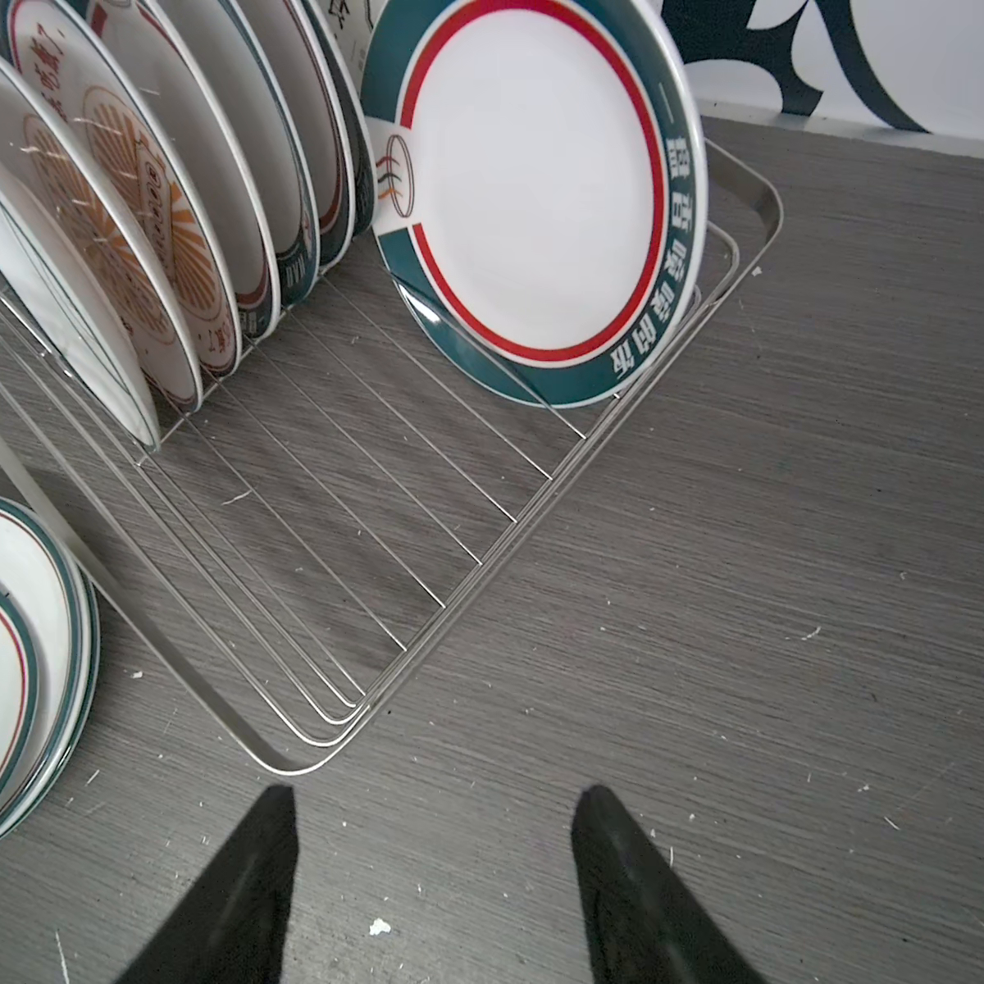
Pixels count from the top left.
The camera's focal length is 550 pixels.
Would a gripper starting at the right edge of the image have more or less risk of hitting the small plate near (17,125) than one at the left edge? -> less
If the robot turns its camera a little to the left, does the dish rack near (329,507) move toward the middle of the view? -> yes
